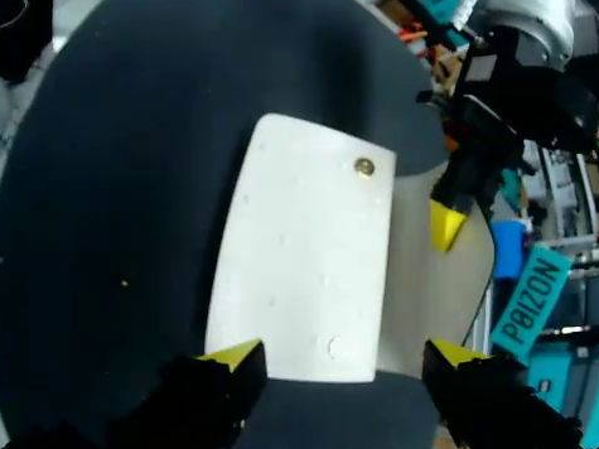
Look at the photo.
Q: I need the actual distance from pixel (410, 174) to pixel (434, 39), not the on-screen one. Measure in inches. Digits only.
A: 44.6
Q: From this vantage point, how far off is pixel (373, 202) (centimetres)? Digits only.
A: 21.1
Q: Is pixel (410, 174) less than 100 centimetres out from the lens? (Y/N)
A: Y.
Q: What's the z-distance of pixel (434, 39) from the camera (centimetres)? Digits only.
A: 100.2
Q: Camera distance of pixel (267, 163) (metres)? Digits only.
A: 0.197
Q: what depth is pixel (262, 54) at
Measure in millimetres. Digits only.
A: 281
